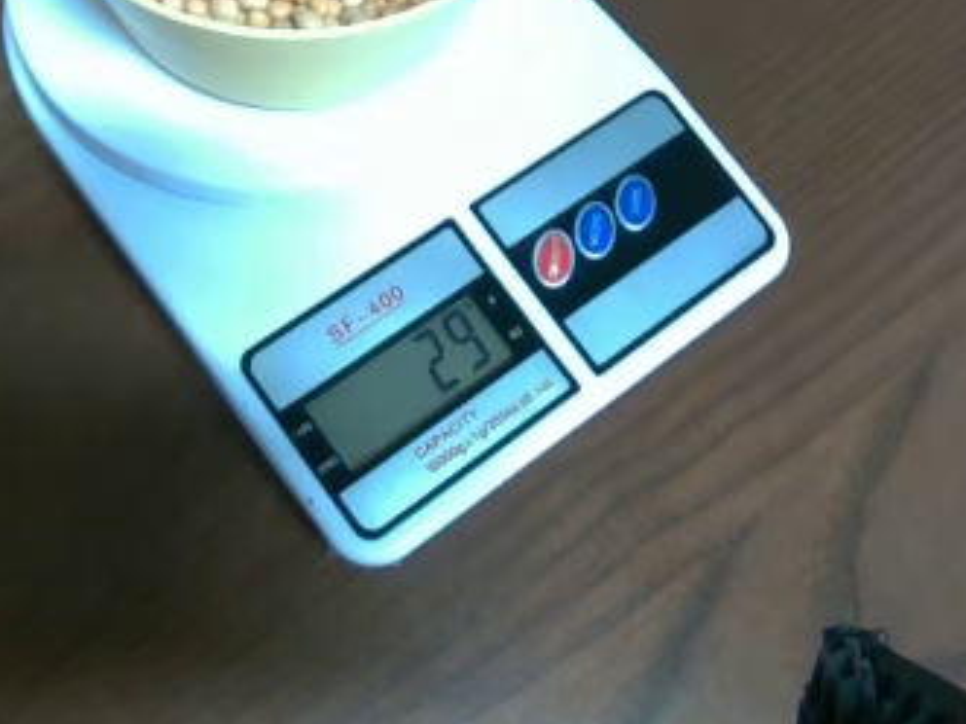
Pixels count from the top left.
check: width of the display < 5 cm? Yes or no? yes
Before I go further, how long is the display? 5.1 cm
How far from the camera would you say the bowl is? 20.9 cm
